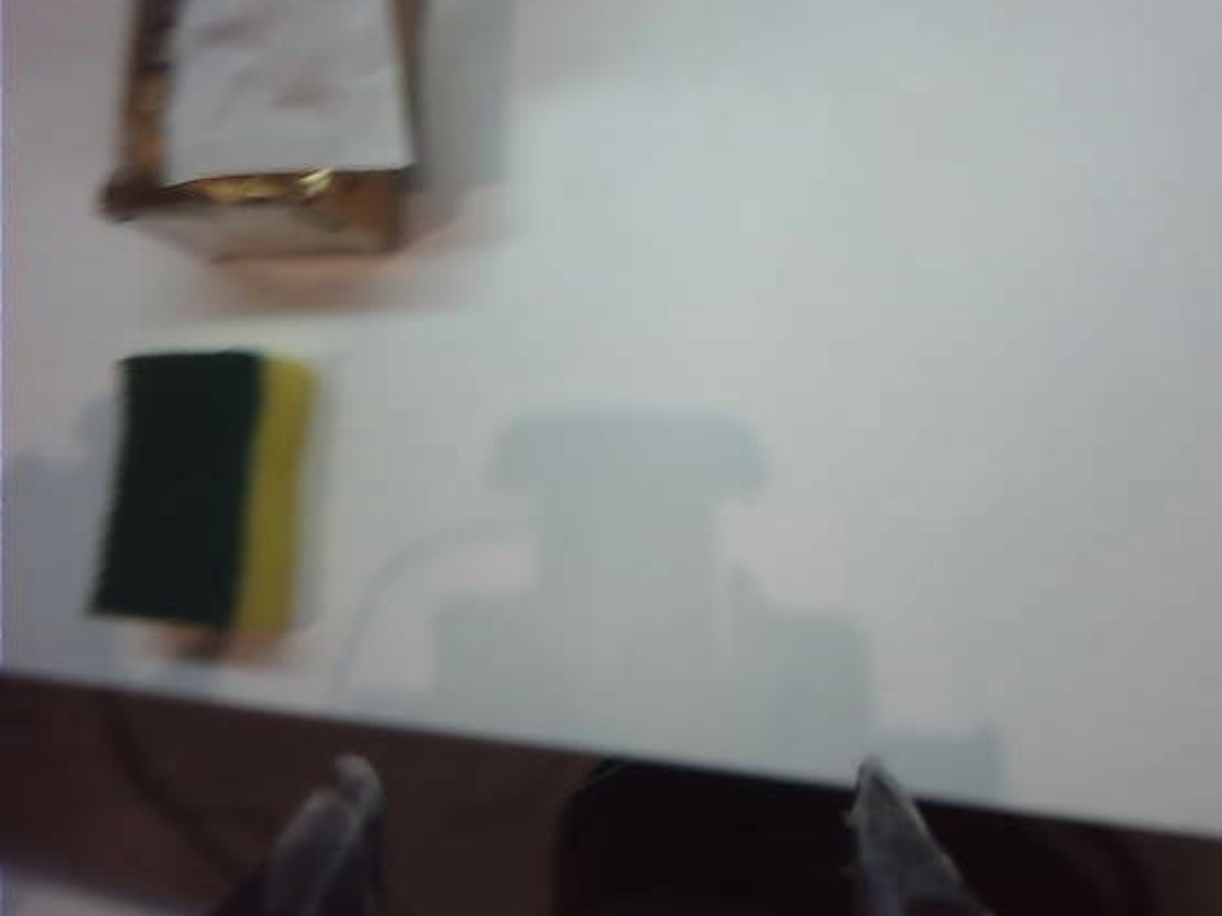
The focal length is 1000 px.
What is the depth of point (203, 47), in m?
0.352
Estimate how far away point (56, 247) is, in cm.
46.4
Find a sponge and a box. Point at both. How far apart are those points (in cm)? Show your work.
Sponge: at (203, 522), depth ≈ 36.3 cm
Box: at (320, 210), depth ≈ 34.8 cm
Difference across the image ≈ 12.0 cm
Depth difference = 36.3 − 34.8 = 1.5 cm
Distance = √(difference across the image² + depth difference²) = √(12.0² + 1.5²) = 12.1 cm
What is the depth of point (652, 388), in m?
0.334
